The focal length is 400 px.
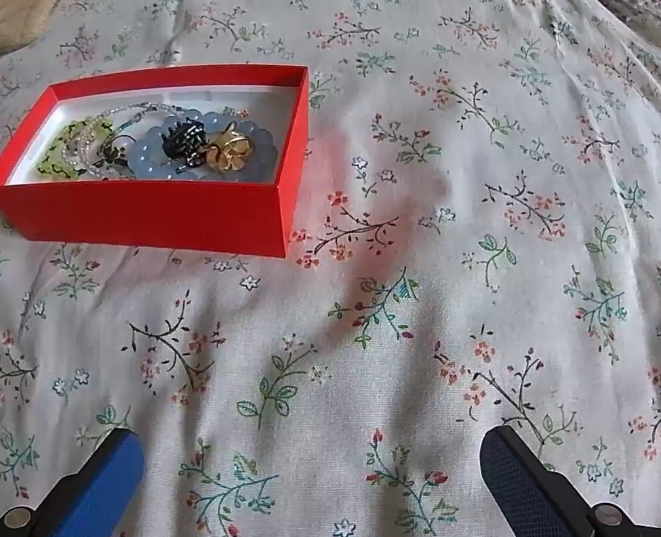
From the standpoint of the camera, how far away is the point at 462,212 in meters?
0.21

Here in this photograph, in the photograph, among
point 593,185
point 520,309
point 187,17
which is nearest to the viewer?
point 520,309

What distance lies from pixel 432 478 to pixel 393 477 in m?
0.02

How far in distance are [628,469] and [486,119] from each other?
0.23 meters

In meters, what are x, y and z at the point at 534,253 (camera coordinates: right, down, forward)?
(0.112, -0.011, 0.203)

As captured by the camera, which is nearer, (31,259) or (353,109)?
(31,259)

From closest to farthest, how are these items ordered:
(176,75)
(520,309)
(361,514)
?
(361,514)
(520,309)
(176,75)

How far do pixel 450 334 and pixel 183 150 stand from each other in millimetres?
157

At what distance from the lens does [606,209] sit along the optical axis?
0.22 m

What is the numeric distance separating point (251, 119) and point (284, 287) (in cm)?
9.3

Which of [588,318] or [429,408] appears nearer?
[429,408]

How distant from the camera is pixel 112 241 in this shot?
20.8 centimetres

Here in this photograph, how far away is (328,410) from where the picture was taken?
0.17 metres

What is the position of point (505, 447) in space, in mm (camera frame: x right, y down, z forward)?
(43, 42, 84)

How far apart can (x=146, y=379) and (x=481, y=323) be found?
16.2 centimetres

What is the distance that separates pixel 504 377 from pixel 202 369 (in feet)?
0.46

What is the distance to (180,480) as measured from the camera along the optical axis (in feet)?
0.50

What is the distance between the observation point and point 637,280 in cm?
19.8

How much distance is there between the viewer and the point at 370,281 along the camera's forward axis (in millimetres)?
194

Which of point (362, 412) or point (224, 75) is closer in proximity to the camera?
point (362, 412)

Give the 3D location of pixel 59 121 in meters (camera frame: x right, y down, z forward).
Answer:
(-0.176, -0.103, 0.212)

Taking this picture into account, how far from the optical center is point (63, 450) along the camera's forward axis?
155mm

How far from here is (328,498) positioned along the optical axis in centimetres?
15.1
